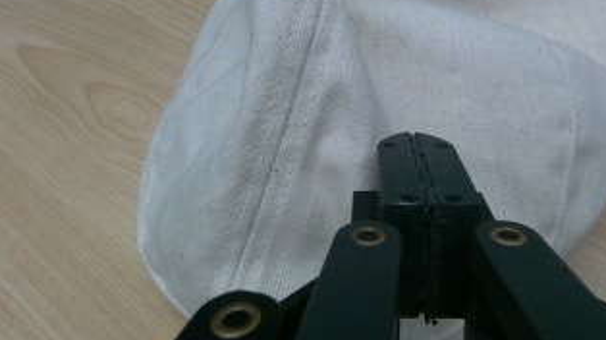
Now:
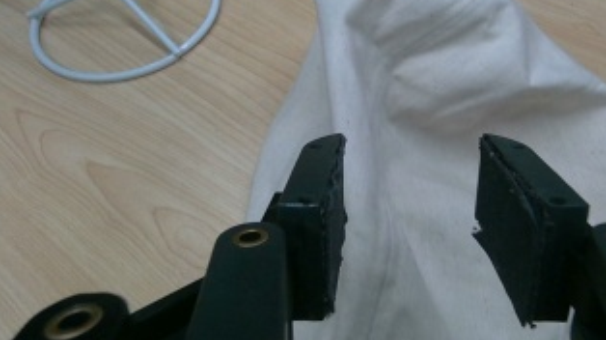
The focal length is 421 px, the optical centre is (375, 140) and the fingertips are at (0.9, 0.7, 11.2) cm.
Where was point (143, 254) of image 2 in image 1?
[69, 128]
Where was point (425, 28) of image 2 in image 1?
out of view
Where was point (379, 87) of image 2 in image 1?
out of view
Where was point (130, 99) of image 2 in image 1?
out of view
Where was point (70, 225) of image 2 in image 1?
out of view
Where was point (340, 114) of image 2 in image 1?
out of view
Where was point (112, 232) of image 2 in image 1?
[37, 109]
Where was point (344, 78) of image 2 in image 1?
out of view
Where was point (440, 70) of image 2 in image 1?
out of view
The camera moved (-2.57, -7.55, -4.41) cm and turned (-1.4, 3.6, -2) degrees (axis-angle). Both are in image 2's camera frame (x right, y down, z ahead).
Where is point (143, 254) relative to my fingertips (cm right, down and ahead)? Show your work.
In image 1: (69, 128)
Lens distortion: small
Corrected for the turn = (69, 128) rotated by (1.4, -3.6, 2) degrees = (27, 105)
Disparity in y = 105 - 254 = -149 px
Pixels from centre = 105 - 140 = -35 px
Depth = (focal length * move down - pixels from centre * move ahead) / disparity = (421 * (-7.55) - (-35) * (-4.41)) / (-149) = (-3178.55 - 154.35) / (-149) = -3332.9 / (-149) = 22.4 cm
Right of the camera = (x - centre x) * depth / focal length = (143 - 375) * 22.4 / 421 = -12.3 cm
Down from the camera = (y - centre y) * depth / focal length = (254 - 140) * 22.4 / 421 = 6.1 cm
Offset = (right, down, depth) - fingertips = (-12.3, 6.1, 22.4) - (0.9, 0.7, 11.2) = (-13.2, 5.4, 11.2) cm
Between the fingers? no
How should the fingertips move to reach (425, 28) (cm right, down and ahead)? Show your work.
In image 1: out of view, so can't triangulate
Estimated depth ~ 19.6 cm
Right of the camera = (x - centre x) * depth / focal length = (425 - 375) * 19.6 / 421 = 2.3 cm
Down from the camera = (y - centre y) * depth / focal length = (28 - 140) * 19.6 / 421 = -5.2 cm
Offset = (right, down, depth) - fingertips = (2.3, -5.2, 19.6) - (0.9, 0.7, 11.2) = (1.4, -5.9, 8.4) cm
Between the fingers? no
